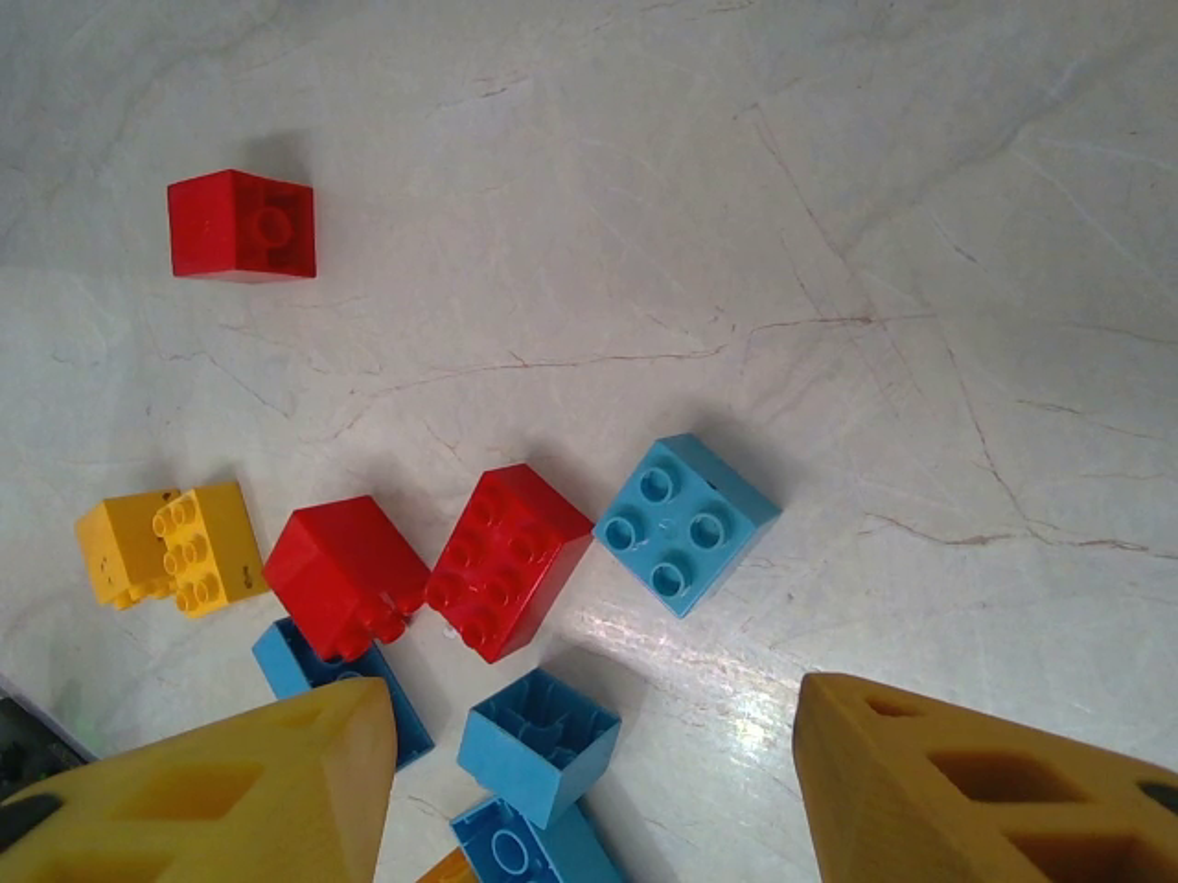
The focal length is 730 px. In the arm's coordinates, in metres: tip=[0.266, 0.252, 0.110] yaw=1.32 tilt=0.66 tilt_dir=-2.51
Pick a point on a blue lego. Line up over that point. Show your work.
Blue lego: at (508, 850)
Spot straight below the gripper: (798, 565)
Offset right in the picture: about -0.079 m
Offset up in the picture: about -0.090 m
Picture right, in the arm's axes = (cos(yaw), sin(yaw)) = (cos(1.32), sin(1.32)) = (0.248, 0.969)
Picture up, in the arm's axes = (-sin(yaw), cos(yaw)) = (-0.969, 0.248)
Move = offset right * picture right + offset up * picture up = -0.079 * (0.248, 0.969) + (-0.090) * (-0.969, 0.248) = (0.068, -0.099) m
New position = tip + move = (0.266, 0.252) + (0.068, -0.099) = (0.334, 0.153) m
Length of the move = sqrt(0.068^2 + (-0.099)^2) = 0.120 m
Lined up already (within 0.02 m)? 0.120 >= 0.02, so no
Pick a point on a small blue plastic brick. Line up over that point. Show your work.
Small blue plastic brick: at (685, 519)
Spot straight below the gripper: (798, 565)
Offset right in the picture: about -0.022 m
Offset up in the picture: about 0.012 m
Picture right, in the arm's axes = (cos(yaw), sin(yaw)) = (cos(1.32), sin(1.32)) = (0.248, 0.969)
Picture up, in the arm's axes = (-sin(yaw), cos(yaw)) = (-0.969, 0.248)
Move = offset right * picture right + offset up * picture up = -0.022 * (0.248, 0.969) + 0.012 * (-0.969, 0.248) = (-0.017, -0.018) m
New position = tip + move = (0.266, 0.252) + (-0.017, -0.018) = (0.249, 0.234) m
Length of the move = sqrt((-0.017)^2 + (-0.018)^2) = 0.025 m
Lined up already (within 0.02 m)? 0.025 >= 0.02, so no
